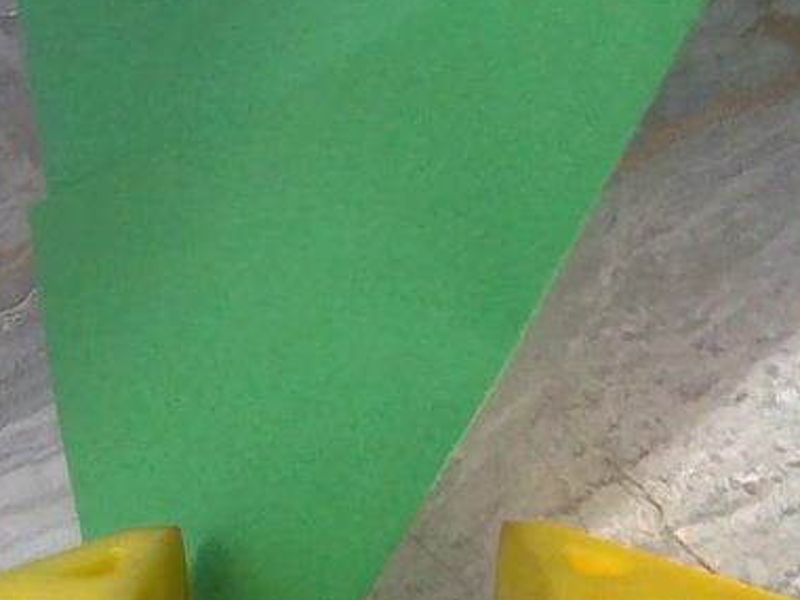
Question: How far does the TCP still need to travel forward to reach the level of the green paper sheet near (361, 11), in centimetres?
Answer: Close to 4.6 centimetres.

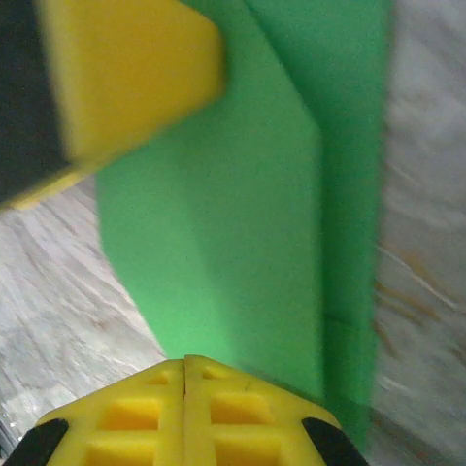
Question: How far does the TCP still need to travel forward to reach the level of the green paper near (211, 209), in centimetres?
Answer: Close to 2.5 centimetres.

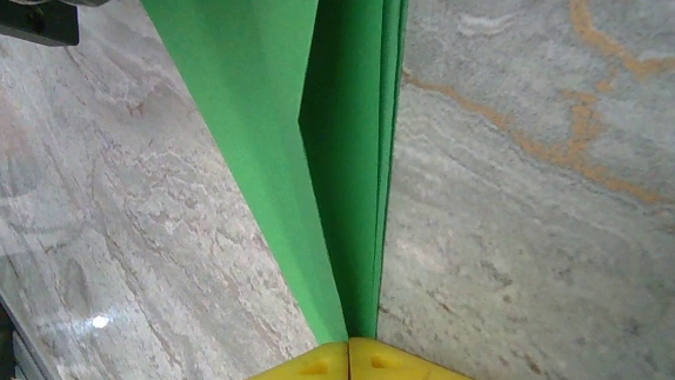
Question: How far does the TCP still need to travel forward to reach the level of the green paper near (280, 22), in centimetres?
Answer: Close to 3.2 centimetres.

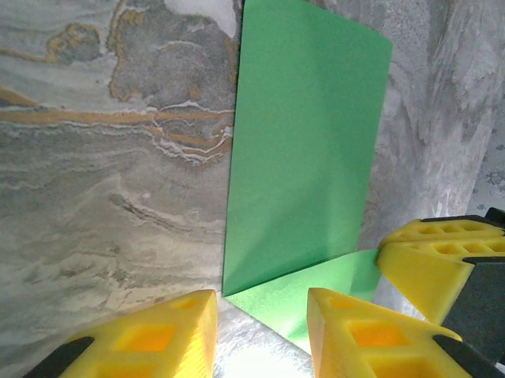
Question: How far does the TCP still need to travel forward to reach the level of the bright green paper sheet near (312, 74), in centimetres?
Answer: Close to 5.2 centimetres.

